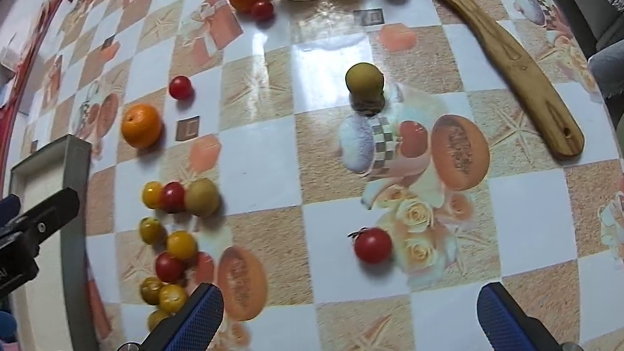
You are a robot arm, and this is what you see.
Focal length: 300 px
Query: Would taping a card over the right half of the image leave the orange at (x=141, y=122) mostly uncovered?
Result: yes
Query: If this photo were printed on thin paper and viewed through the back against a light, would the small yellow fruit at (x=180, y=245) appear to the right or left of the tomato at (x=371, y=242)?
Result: right
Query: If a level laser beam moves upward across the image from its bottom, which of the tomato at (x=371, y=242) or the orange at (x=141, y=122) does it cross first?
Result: the tomato
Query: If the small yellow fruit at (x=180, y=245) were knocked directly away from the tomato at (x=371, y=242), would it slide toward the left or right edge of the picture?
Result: left
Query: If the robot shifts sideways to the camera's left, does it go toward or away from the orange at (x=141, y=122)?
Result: toward
